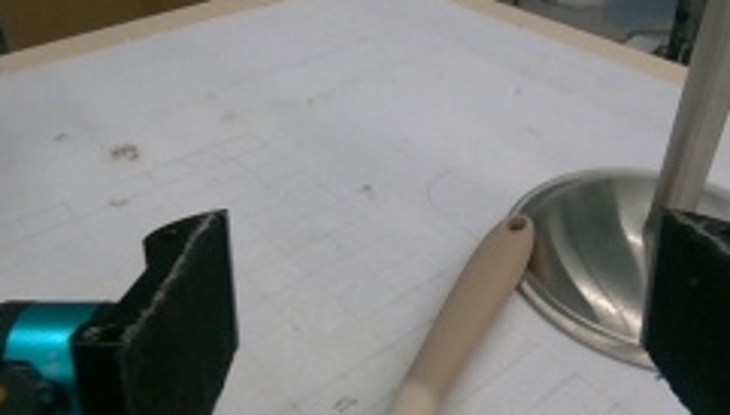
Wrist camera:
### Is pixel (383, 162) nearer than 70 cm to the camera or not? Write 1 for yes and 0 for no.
1

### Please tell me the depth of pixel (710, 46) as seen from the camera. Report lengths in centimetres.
around 24.8 cm

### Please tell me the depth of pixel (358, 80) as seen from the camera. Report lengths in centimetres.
around 48.4 cm

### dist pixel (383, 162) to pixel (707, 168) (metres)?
around 0.176 m

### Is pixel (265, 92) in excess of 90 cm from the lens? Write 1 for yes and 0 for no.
0

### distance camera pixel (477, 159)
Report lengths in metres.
around 0.389 m

